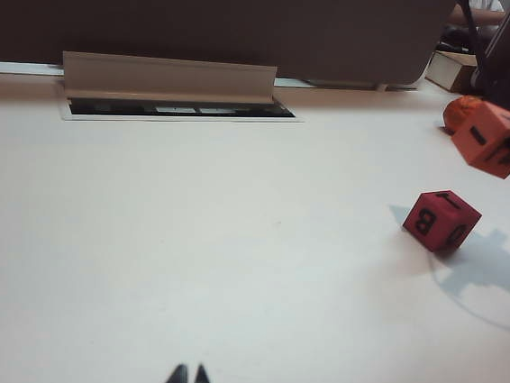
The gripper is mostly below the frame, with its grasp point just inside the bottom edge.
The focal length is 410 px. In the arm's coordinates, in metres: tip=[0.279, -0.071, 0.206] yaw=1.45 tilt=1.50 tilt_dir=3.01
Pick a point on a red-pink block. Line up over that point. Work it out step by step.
Red-pink block: pixel (441, 219)
Spot straight below the gripper: below the picture
Gap right in the picture ~ 0.268 m
Gap up in the picture ~ 0.331 m
Picture right, in the arm's axes = (cos(yaw), sin(yaw)) = (cos(1.45), sin(1.45)) = (0.121, 0.993)
Picture up, in the arm's axes = (-sin(yaw), cos(yaw)) = (-0.993, 0.121)
Move = gap right * picture right + gap up * picture up = 0.268 * (0.121, 0.993) + 0.331 * (-0.993, 0.121) = (-0.296, 0.306) m
Target = tip + move = (0.279, -0.071) + (-0.296, 0.306) = (-0.017, 0.235) m
Distance to move = sqrt((-0.296)**2 + 0.306**2) = 0.426 m
Lined up before moving (within 0.02 m)? 0.426 >= 0.02, so no
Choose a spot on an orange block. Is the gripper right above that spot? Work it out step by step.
Orange block: pixel (487, 138)
Spot straight below the gripper: below the picture
Gap right in the picture ~ 0.272 m
Gap up in the picture ~ 0.330 m
Picture right, in the arm's axes = (cos(yaw), sin(yaw)) = (cos(1.45), sin(1.45)) = (0.121, 0.993)
Picture up, in the arm's axes = (-sin(yaw), cos(yaw)) = (-0.993, 0.121)
Move = gap right * picture right + gap up * picture up = 0.272 * (0.121, 0.993) + 0.330 * (-0.993, 0.121) = (-0.295, 0.310) m
Target = tip + move = (0.279, -0.071) + (-0.295, 0.310) = (-0.016, 0.239) m
Distance to move = sqrt((-0.295)**2 + 0.310**2) = 0.428 m
Lined up (within 0.02 m)? 0.428 >= 0.02, so no
